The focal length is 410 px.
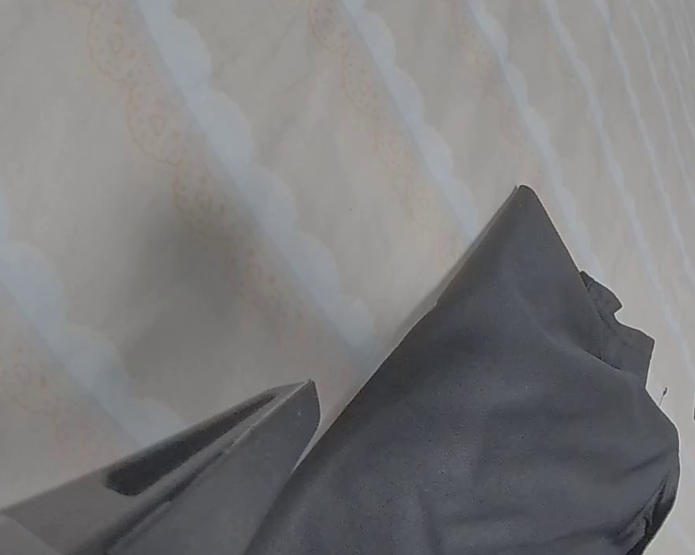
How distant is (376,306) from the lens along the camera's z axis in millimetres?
172

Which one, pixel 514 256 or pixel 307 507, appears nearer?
pixel 307 507

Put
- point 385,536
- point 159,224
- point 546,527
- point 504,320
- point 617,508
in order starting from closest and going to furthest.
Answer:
point 159,224 → point 385,536 → point 504,320 → point 546,527 → point 617,508

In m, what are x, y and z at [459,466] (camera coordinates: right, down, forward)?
(0.044, 0.085, 0.175)

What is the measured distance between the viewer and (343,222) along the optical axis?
0.163 metres

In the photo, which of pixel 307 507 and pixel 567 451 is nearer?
pixel 307 507

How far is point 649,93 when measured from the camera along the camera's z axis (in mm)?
288

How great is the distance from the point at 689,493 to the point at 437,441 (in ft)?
1.644

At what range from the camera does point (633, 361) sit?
10.28 inches

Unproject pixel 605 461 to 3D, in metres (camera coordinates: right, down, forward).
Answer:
(0.155, 0.130, 0.227)

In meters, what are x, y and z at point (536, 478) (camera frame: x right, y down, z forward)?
(0.091, 0.112, 0.197)

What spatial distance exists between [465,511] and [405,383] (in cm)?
7.6

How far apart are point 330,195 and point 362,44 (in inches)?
2.59

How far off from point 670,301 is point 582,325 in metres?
0.205

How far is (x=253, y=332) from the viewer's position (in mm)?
148

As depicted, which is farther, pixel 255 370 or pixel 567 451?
pixel 567 451

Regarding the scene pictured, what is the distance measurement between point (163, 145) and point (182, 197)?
0.057 ft

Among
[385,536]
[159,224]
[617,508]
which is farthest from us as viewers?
[617,508]

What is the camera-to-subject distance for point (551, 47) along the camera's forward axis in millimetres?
215

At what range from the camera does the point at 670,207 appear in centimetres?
31.7

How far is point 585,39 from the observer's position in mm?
231

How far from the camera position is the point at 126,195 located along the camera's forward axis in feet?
0.413

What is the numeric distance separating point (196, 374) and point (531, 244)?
0.157 m
